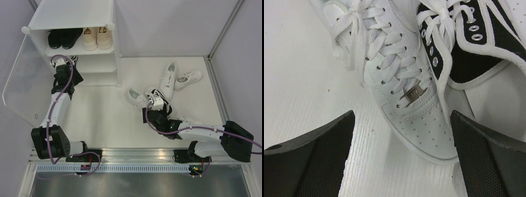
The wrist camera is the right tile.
Q: From the tips of the fingers, how far forward along the approach axis is the white shoe at (405, 95)? Roughly is fine.
A: 2 cm or so.
